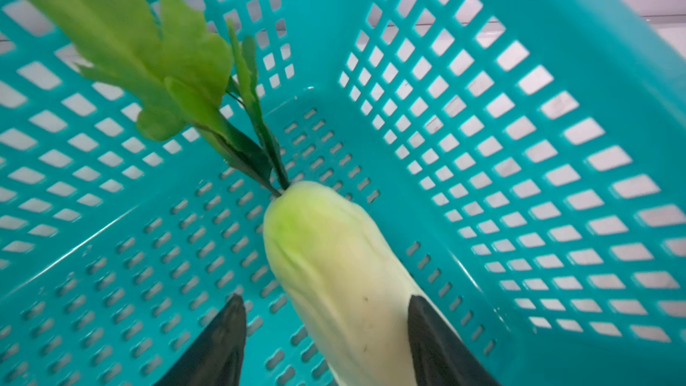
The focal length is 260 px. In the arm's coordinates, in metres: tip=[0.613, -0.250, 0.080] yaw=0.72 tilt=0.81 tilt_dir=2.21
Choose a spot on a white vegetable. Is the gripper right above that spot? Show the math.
White vegetable: pixel (345, 279)
Spot straight below the gripper: (327, 314)
Gap right in the image ~ 0.006 m
Gap up in the image ~ 0.011 m
Image right, in the arm's axes = (cos(yaw), sin(yaw)) = (cos(0.72), sin(0.72)) = (0.752, 0.659)
Image up, in the arm's axes = (-sin(yaw), cos(yaw)) = (-0.659, 0.752)
Move = gap right * image right + gap up * image up = 0.006 * (0.752, 0.659) + 0.011 * (-0.659, 0.752) = (-0.003, 0.012) m
Target = tip + move = (0.613, -0.250) + (-0.003, 0.012) = (0.610, -0.238) m
Length of the move = sqrt((-0.003)**2 + 0.012**2) = 0.012 m
Lined up (within 0.02 m)? 0.012 < 0.02, so yes
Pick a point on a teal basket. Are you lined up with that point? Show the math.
Teal basket: pixel (470, 88)
Spot straight below the gripper: (327, 314)
Gap right in the image ~ 0.056 m
Gap up in the image ~ 0.077 m
Image right, in the arm's axes = (cos(yaw), sin(yaw)) = (cos(0.72), sin(0.72)) = (0.752, 0.659)
Image up, in the arm's axes = (-sin(yaw), cos(yaw)) = (-0.659, 0.752)
Move = gap right * image right + gap up * image up = 0.056 * (0.752, 0.659) + 0.077 * (-0.659, 0.752) = (-0.009, 0.095) m
Target = tip + move = (0.613, -0.250) + (-0.009, 0.095) = (0.604, -0.155) m
Length of the move = sqrt((-0.009)**2 + 0.095**2) = 0.095 m
Lined up (within 0.02 m)? 0.095 >= 0.02, so no
